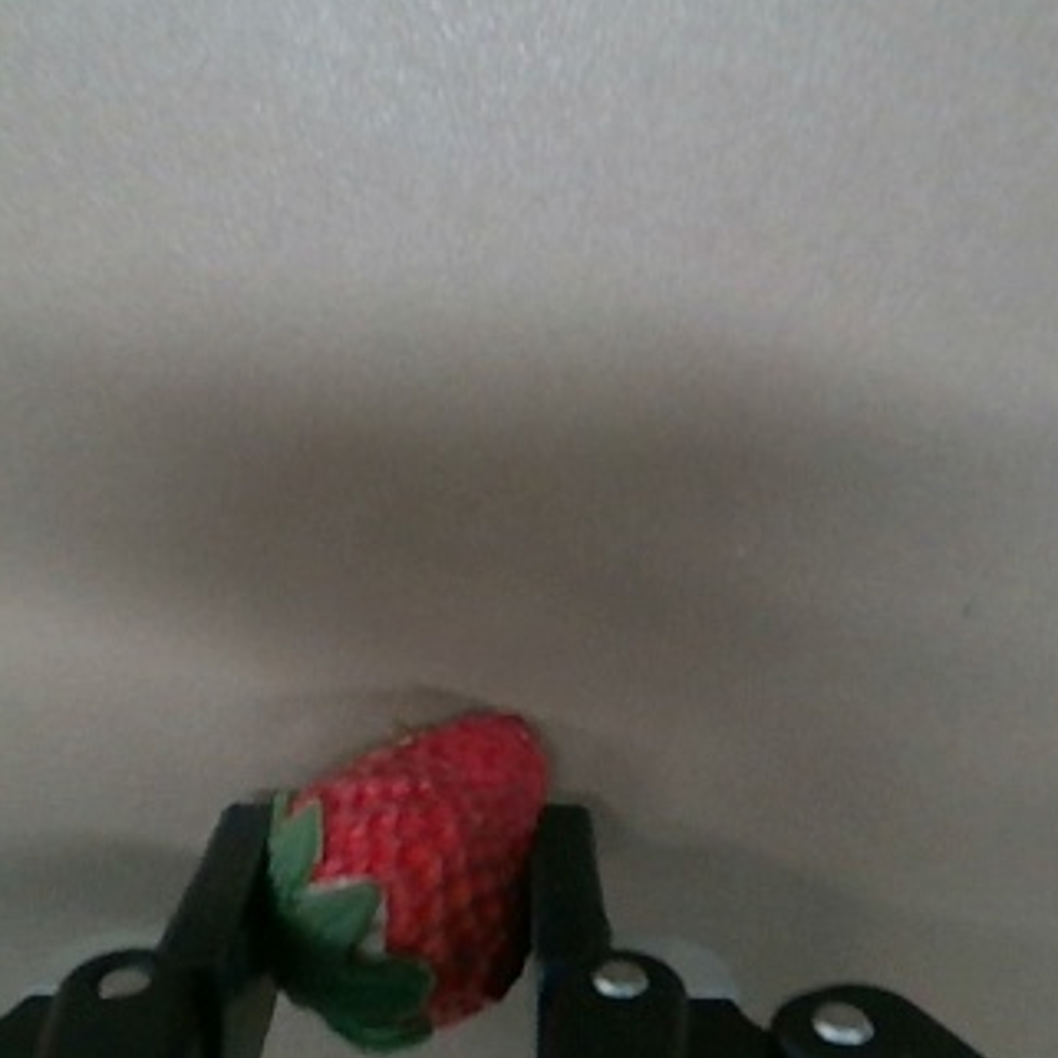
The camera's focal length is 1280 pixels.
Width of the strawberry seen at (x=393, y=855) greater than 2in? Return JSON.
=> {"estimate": false}
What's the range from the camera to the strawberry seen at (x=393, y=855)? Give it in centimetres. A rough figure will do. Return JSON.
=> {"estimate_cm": 14}
